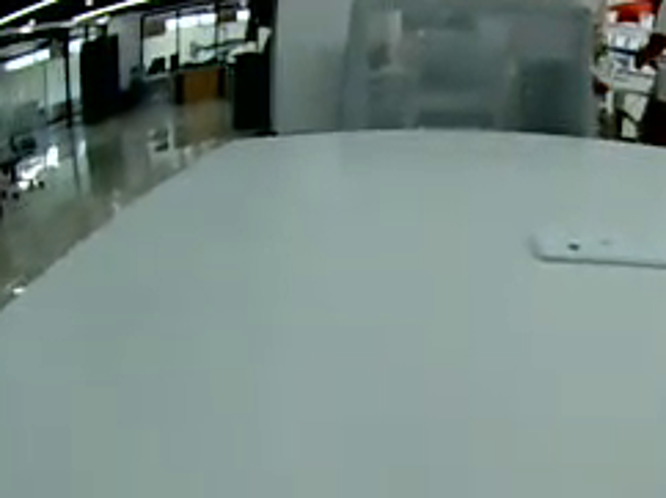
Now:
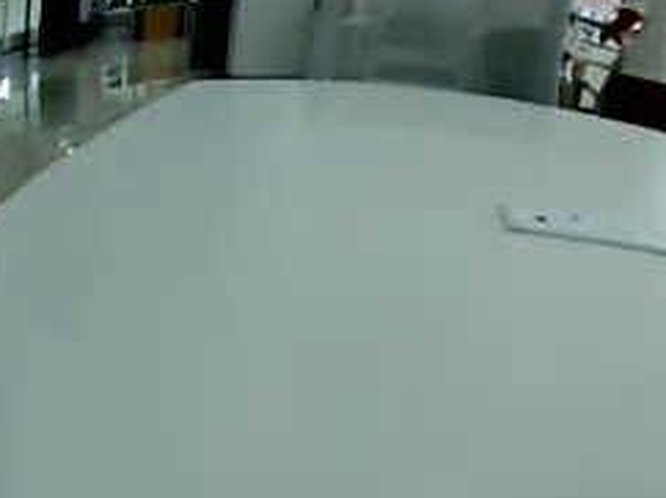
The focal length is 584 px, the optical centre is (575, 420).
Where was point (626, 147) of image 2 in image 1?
[659, 169]
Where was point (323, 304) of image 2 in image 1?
[358, 345]
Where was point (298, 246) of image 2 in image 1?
[334, 291]
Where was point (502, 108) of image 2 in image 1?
[534, 143]
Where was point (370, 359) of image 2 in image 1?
[403, 395]
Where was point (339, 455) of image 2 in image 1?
[372, 489]
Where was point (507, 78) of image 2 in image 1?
[541, 113]
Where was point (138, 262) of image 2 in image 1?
[180, 316]
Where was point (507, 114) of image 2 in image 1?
[539, 148]
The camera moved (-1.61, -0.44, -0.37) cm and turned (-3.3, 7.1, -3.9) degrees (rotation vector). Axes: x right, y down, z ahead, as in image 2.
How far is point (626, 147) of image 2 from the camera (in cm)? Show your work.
Match in image 1: (659, 169)
Lens distortion: too large to triangulate
Depth ~ 66.9 cm
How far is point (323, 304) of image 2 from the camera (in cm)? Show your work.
Match in image 1: (358, 345)
Lens distortion: too large to triangulate
Depth ~ 27.1 cm
